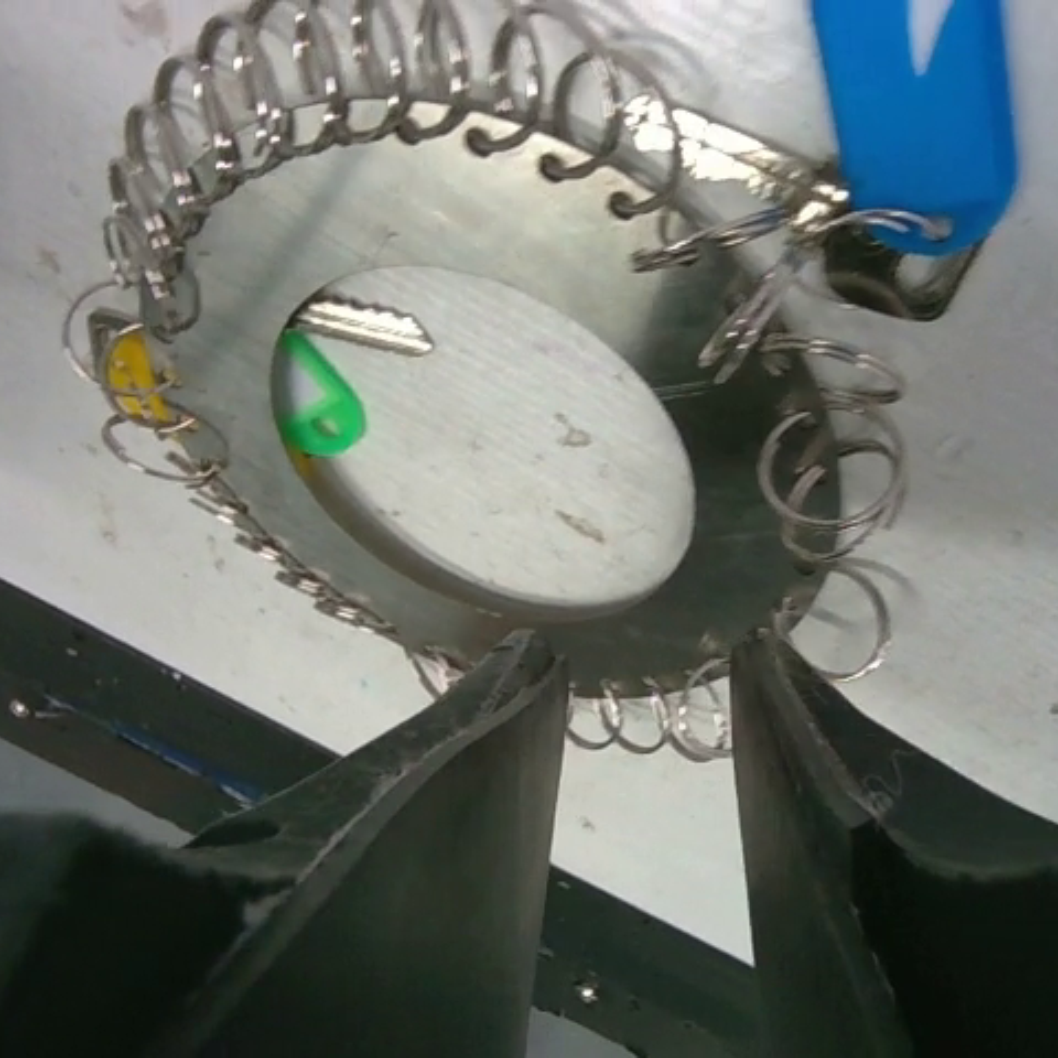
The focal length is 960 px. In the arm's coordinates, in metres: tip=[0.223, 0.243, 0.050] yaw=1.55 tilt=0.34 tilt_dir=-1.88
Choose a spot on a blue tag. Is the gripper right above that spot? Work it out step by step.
Blue tag: pixel (918, 102)
Where the gripper would land: (713, 489)
Error right in the picture ≈ 0.023 m
Error up in the picture ≈ 0.073 m
Picture right, in the arm's axes = (cos(yaw), sin(yaw)) = (cos(1.55), sin(1.55)) = (0.021, 1.000)
Picture up, in the arm's axes = (-sin(yaw), cos(yaw)) = (-1.000, 0.021)
Move = error right · picture right + error up · picture up = 0.023 · (0.021, 1.000) + 0.073 · (-1.000, 0.021) = (-0.073, 0.025) m
New position = tip + move = (0.223, 0.243) + (-0.073, 0.025) = (0.150, 0.268) m
Length of the move = √((-0.073)² + 0.025²) = 0.077 m
Lined up (within 0.02 m)? 0.077 ≥ 0.02, so no
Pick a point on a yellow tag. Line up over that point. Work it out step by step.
Yellow tag: pixel (131, 369)
Where the gripper would land: (713, 489)
Error right in the picture ≈ -0.129 m
Error up in the picture ≈ -0.001 m
Picture right, in the arm's axes = (cos(yaw), sin(yaw)) = (cos(1.55), sin(1.55)) = (0.021, 1.000)
Picture up, in the arm's axes = (-sin(yaw), cos(yaw)) = (-1.000, 0.021)
Move = error right · picture right + error up · picture up = -0.129 · (0.021, 1.000) + (-0.001) · (-1.000, 0.021) = (-0.002, -0.129) m
New position = tip + move = (0.223, 0.243) + (-0.002, -0.129) = (0.221, 0.114) m
Length of the move = √((-0.002)² + (-0.129)²) = 0.129 m
Lined up before the move (within 0.02 m)? 0.129 ≥ 0.02, so no
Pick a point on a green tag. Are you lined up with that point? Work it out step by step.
Green tag: pixel (320, 408)
Where the gripper would land: (713, 489)
Error right in the picture ≈ -0.085 m
Error up in the picture ≈ -0.004 m
Picture right, in the arm's axes = (cos(yaw), sin(yaw)) = (cos(1.55), sin(1.55)) = (0.021, 1.000)
Picture up, in the arm's axes = (-sin(yaw), cos(yaw)) = (-1.000, 0.021)
Move = error right · picture right + error up · picture up = -0.085 · (0.021, 1.000) + (-0.004) · (-1.000, 0.021) = (0.002, -0.085) m
New position = tip + move = (0.223, 0.243) + (0.002, -0.085) = (0.225, 0.158) m
Length of the move = √(0.002² + (-0.085)²) = 0.085 m
Lined up (within 0.02 m)? 0.085 ≥ 0.02, so no
